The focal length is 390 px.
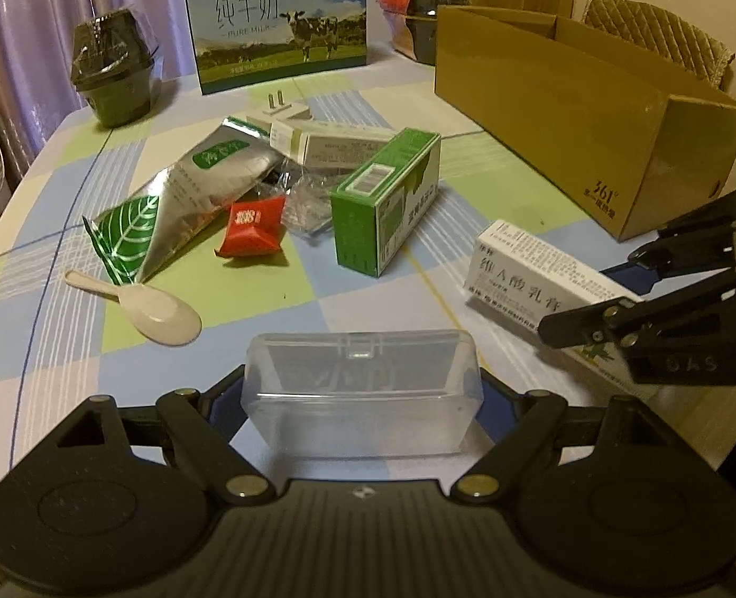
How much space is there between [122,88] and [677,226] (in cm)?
60.8

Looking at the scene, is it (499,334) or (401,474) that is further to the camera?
(499,334)

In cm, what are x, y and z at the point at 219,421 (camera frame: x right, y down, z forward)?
(-4.5, 3.8, 11.1)

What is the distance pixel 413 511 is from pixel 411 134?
0.884ft

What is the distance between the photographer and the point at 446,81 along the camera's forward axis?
43.5 cm

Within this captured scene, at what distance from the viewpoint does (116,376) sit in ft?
0.647

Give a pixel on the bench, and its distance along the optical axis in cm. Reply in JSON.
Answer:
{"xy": [26, 332], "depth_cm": 21.5}

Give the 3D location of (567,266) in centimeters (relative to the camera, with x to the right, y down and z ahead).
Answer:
(10.0, -1.5, 18.0)

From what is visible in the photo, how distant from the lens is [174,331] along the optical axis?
0.214 meters

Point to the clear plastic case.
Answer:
(359, 396)

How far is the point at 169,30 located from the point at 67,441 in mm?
1538

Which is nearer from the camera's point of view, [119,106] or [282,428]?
[282,428]

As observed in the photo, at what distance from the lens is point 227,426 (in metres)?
0.117

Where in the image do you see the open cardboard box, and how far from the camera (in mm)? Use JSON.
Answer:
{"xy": [581, 116], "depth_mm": 259}

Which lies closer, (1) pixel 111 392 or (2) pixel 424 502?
(2) pixel 424 502

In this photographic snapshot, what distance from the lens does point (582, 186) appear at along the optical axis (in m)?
0.290

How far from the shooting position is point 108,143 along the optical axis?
416 mm

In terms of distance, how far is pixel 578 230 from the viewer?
0.283 metres

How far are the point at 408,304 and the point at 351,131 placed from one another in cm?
15.7

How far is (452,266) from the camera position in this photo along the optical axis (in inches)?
10.10
